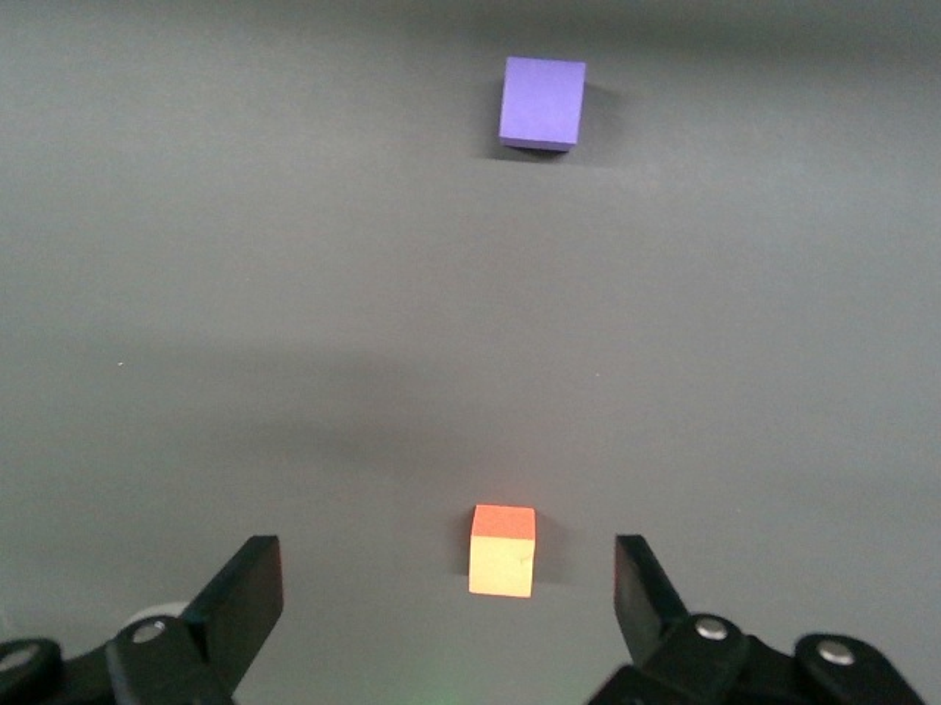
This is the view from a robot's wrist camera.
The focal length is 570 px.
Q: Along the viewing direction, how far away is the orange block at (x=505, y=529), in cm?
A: The orange block at (x=505, y=529) sits about 55.0 cm away.
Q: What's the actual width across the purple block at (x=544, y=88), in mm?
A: Around 61 mm across.
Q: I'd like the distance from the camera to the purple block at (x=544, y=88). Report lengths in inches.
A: Close to 17.3 in.
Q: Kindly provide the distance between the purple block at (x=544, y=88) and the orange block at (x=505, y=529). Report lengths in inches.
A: roughly 15.5 in
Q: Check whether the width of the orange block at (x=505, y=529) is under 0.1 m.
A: yes
